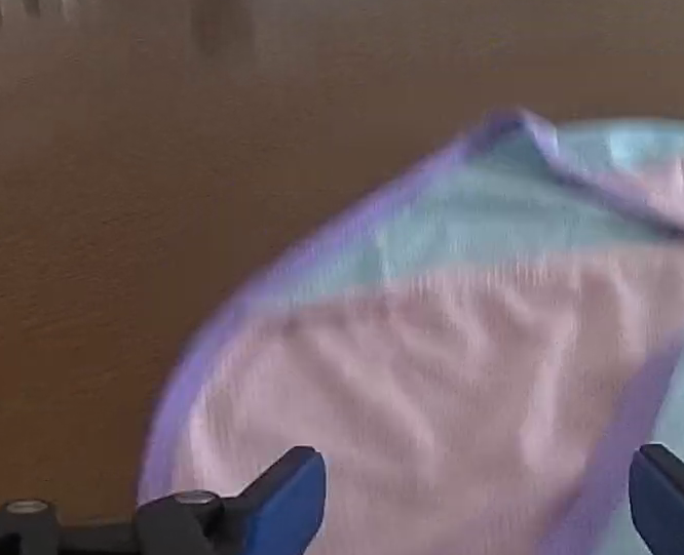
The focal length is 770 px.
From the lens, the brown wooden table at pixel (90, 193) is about 29.7 cm away.
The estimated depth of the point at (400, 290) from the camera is 24.0 cm.
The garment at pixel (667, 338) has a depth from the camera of 21.8 cm.
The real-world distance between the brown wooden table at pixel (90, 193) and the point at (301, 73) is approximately 11.6 cm.
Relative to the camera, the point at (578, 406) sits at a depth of 20.4 cm.
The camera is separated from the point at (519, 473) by 19.1 cm.
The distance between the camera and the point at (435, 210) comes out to 26.7 cm.
